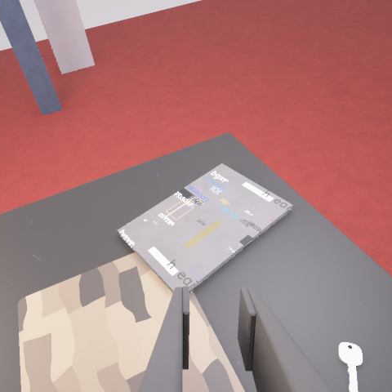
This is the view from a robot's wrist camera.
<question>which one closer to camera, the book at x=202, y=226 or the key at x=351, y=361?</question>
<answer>The key</answer>
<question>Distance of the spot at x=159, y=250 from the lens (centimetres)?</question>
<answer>43.9 cm</answer>
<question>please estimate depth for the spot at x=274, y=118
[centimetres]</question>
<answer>205.1 cm</answer>
